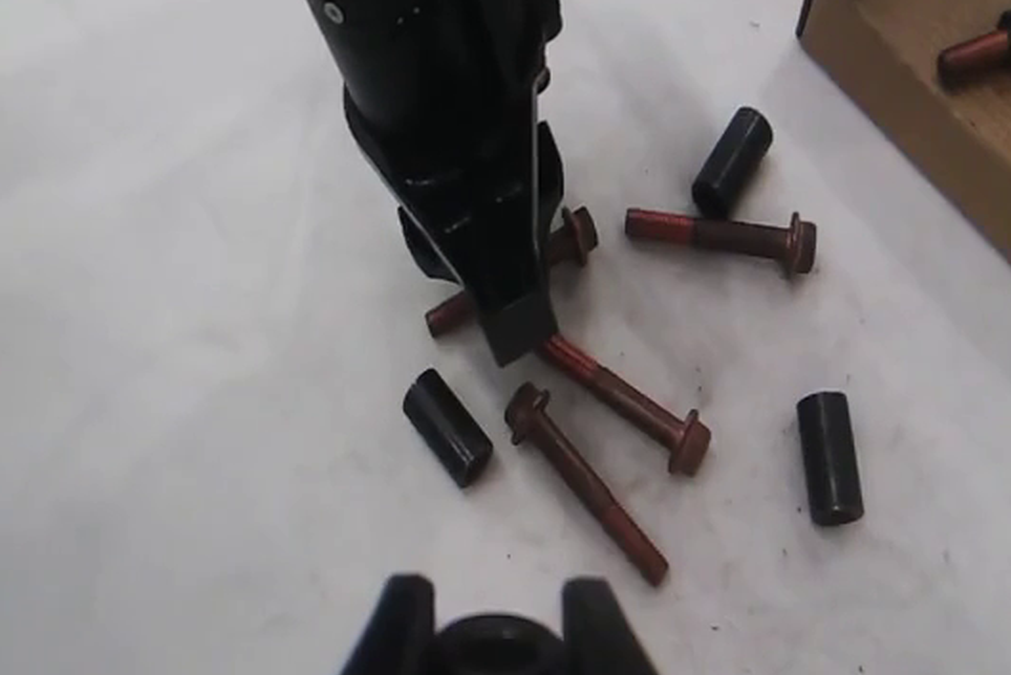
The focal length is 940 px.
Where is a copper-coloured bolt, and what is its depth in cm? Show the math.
Location: (790, 247)
Endpoints: (648, 240), (814, 246)
Span in the image = √((814 − 648)² + (246 − 240)²) = 166 px
Physical span ≈ 5.4 cm
Depth = focal length × physical span / span in the image = 940 × 5.4 / 166 = 30.6 cm
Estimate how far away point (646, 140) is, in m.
0.339
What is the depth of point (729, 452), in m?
0.300
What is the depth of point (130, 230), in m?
0.356
